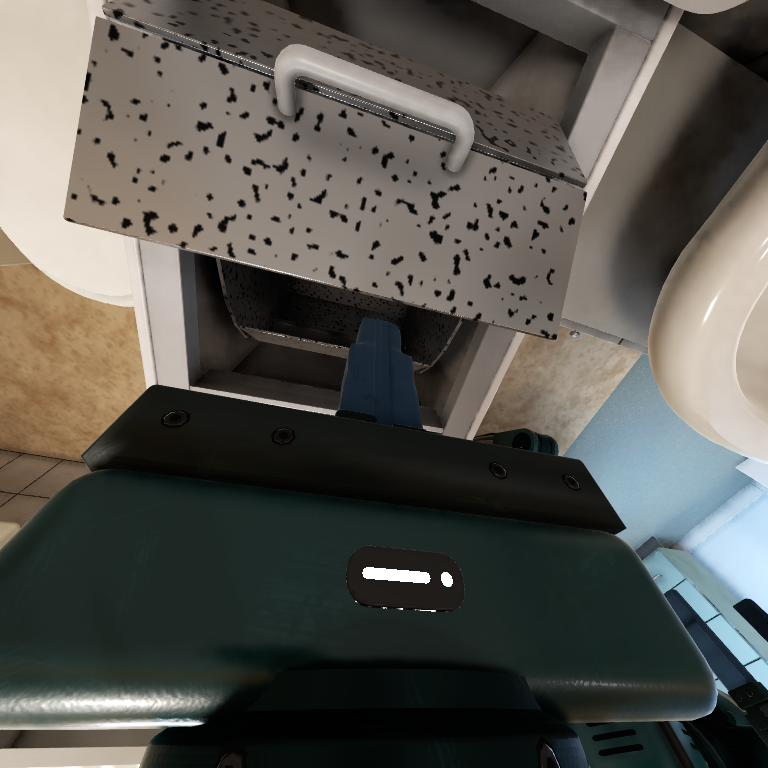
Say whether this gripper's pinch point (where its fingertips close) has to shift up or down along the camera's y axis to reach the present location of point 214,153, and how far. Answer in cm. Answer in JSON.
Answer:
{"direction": "up", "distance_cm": 10.0}

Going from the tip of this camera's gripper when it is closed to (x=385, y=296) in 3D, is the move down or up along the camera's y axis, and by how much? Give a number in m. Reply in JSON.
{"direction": "up", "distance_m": 0.028}

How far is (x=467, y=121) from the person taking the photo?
14.6 centimetres

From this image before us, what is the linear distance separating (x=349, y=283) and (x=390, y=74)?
0.16m

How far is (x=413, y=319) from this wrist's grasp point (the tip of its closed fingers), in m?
0.51

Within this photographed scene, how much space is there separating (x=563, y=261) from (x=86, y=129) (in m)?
0.28

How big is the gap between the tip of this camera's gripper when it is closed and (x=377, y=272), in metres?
0.05

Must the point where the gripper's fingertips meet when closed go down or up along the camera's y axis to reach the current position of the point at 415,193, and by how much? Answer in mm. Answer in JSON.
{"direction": "up", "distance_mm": 91}

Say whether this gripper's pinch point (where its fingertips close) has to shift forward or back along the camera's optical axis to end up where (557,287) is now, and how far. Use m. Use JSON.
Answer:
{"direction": "forward", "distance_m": 0.039}

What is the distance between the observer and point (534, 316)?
0.617 feet

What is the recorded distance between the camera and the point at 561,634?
4.3cm

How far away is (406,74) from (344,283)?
17.1 centimetres

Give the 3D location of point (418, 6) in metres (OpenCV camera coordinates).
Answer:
(0.048, -0.524, 0.386)

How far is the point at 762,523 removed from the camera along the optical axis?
1.60m

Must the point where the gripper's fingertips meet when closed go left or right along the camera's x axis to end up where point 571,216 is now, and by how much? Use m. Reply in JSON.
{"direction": "right", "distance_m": 0.131}

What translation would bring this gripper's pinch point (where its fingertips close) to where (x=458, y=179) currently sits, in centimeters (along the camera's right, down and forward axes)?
(5.0, -10.2, 2.4)

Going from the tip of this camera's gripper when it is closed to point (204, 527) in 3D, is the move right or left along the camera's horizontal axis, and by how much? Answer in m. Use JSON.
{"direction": "left", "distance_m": 0.023}

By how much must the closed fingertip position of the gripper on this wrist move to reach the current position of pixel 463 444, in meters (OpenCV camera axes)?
(0.024, 0.041, -0.079)

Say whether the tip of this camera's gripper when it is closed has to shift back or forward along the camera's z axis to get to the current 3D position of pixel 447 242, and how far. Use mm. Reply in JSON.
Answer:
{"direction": "forward", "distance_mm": 25}

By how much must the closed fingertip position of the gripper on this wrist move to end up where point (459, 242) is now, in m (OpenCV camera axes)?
(0.052, -0.064, 0.026)
